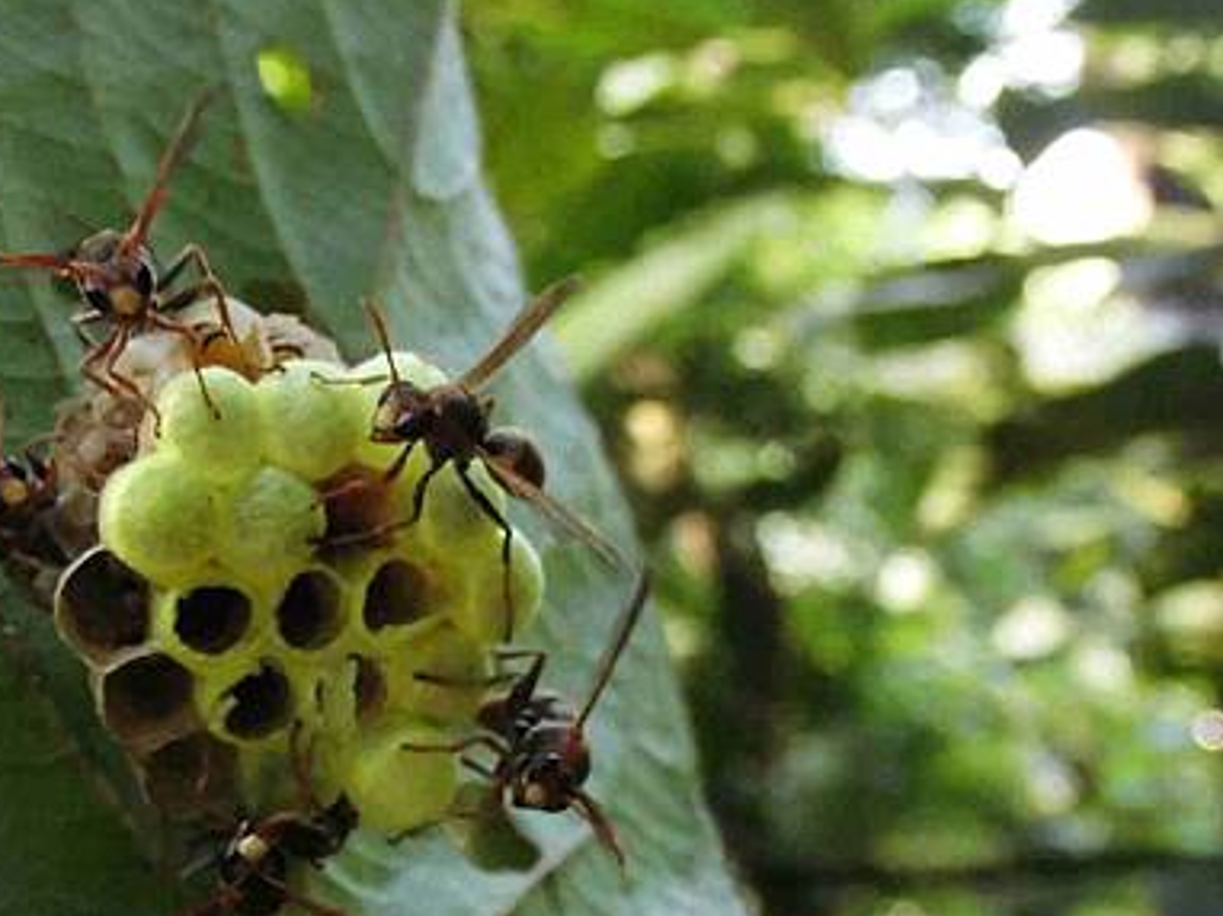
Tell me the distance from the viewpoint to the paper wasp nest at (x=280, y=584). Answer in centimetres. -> It's about 13.3 centimetres away.
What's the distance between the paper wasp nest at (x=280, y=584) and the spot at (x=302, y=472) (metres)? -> Close to 0.005 metres.
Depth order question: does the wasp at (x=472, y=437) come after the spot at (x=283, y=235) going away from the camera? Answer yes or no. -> no
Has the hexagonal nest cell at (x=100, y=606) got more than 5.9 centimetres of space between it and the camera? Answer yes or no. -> yes
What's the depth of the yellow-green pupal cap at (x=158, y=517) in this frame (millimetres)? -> About 131 millimetres.
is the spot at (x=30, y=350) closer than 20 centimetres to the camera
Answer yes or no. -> yes
